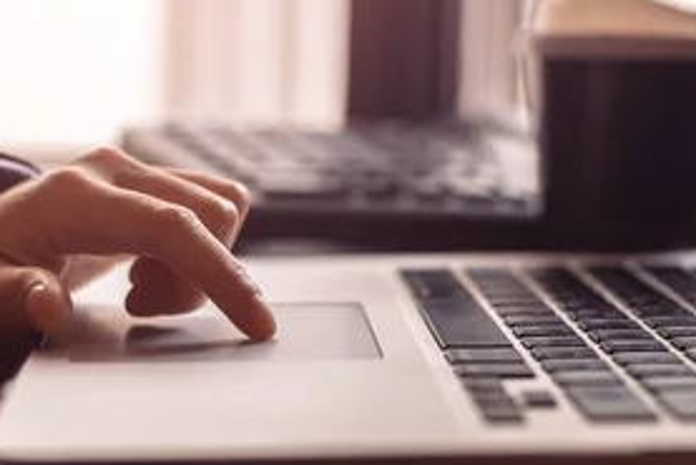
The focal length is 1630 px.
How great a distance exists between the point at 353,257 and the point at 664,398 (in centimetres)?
35

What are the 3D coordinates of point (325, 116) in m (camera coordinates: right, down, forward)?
(-0.03, -0.13, 1.79)

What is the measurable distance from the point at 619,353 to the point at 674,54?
0.36 m

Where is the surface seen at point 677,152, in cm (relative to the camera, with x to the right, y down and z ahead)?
(18, -4, 93)

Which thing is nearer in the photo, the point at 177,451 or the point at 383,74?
the point at 177,451

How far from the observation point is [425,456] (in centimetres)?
47

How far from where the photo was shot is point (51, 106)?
1.89 metres

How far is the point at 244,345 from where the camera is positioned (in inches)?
24.7

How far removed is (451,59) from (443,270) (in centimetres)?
78

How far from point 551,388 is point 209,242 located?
6.6 inches

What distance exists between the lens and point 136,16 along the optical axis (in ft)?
6.59

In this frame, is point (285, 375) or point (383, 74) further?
point (383, 74)

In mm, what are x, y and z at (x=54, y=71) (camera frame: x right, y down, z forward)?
(-343, -187, 1895)

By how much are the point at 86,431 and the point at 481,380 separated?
14 cm

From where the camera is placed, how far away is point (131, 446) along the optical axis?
480 millimetres

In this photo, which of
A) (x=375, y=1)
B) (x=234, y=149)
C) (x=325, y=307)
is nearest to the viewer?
(x=325, y=307)

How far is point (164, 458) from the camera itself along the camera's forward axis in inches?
18.7

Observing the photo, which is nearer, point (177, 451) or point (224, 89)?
point (177, 451)

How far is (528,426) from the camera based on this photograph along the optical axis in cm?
50

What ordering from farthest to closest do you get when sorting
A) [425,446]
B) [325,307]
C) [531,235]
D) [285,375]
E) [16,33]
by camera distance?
[16,33] > [531,235] > [325,307] > [285,375] > [425,446]

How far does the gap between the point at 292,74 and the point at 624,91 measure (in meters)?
0.99

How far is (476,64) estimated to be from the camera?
1.62 m

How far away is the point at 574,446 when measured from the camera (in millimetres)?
483
